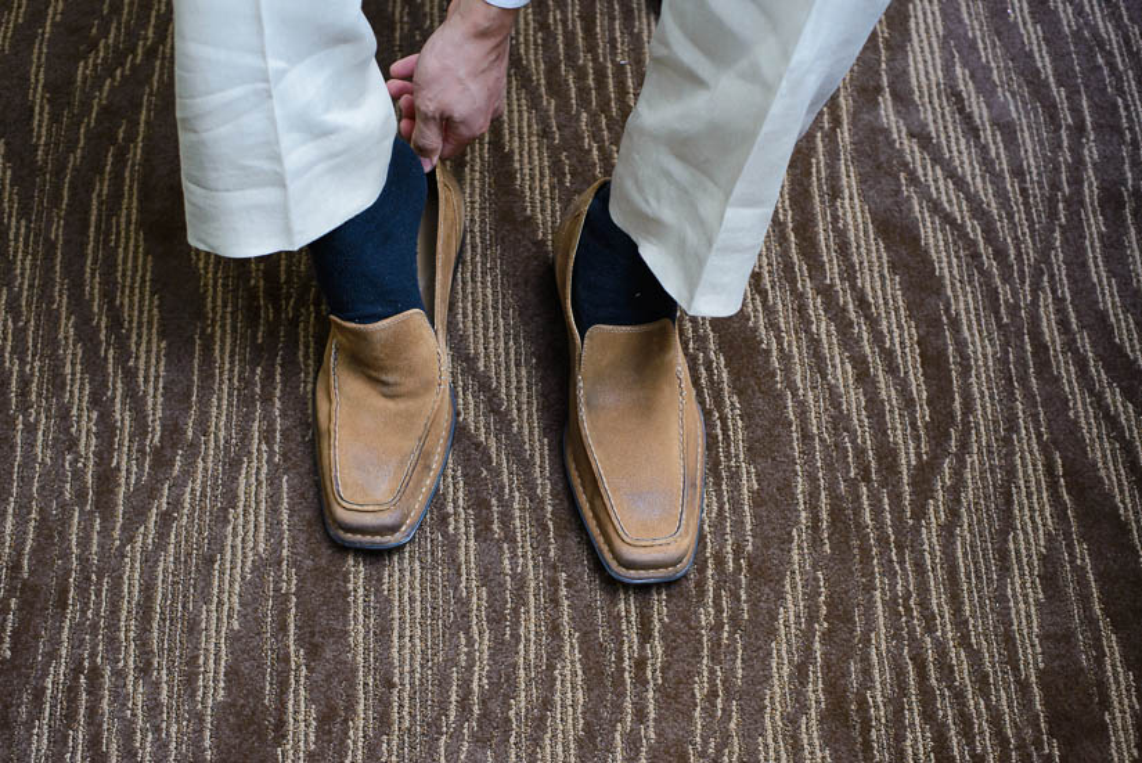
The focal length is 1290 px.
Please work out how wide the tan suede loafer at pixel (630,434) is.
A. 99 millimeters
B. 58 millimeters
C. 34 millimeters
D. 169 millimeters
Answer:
A
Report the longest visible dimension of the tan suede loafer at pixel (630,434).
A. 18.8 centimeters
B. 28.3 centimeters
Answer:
B
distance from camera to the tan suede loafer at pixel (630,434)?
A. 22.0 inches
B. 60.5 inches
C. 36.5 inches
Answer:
C
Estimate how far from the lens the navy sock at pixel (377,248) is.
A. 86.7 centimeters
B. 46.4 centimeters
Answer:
A
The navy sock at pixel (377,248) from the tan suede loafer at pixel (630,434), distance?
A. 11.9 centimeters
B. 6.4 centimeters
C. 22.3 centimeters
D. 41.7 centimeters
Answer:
C
